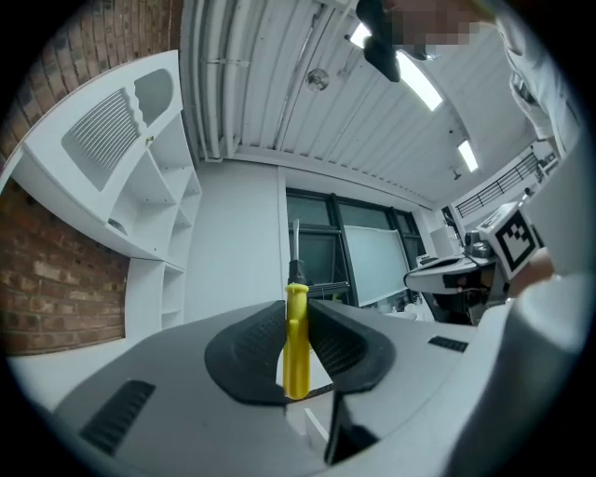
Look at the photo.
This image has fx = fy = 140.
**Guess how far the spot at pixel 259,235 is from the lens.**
1.33 m.

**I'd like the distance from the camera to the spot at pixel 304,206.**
2.12 m.

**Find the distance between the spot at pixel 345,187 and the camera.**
2.16 m.

